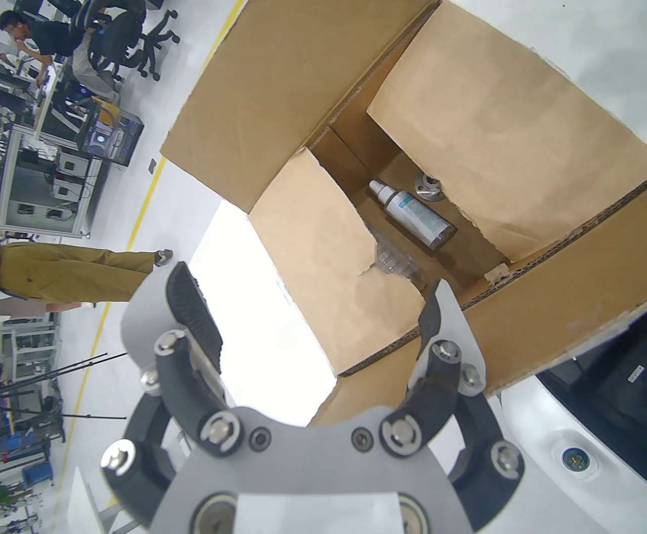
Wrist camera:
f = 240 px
Determine the length of the grey spray bottle.
5.6 inches.
How far does the camera sit from the small metal flange?
13.4 inches.
